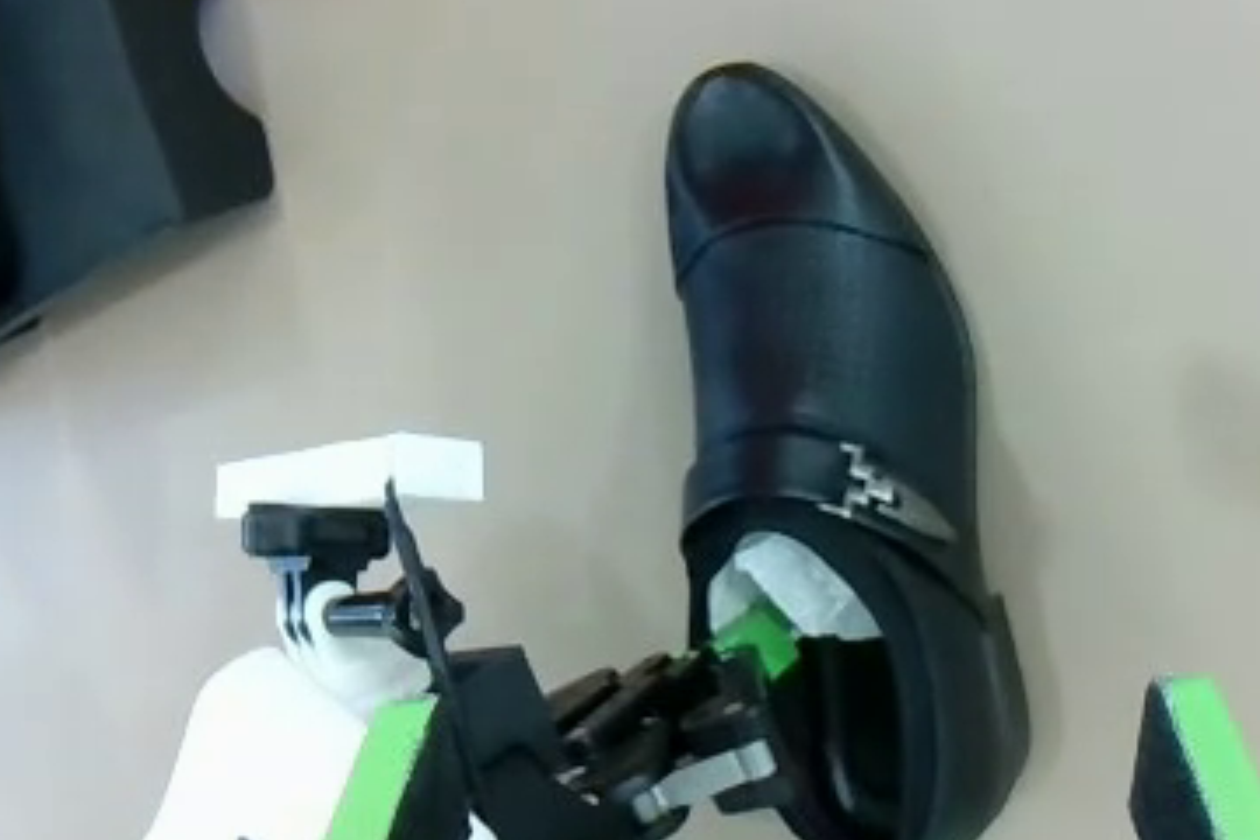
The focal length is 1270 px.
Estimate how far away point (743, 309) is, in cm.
40.9
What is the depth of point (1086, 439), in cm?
41.4
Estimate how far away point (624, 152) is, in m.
0.49
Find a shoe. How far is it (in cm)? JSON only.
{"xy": [831, 355], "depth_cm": 39.1}
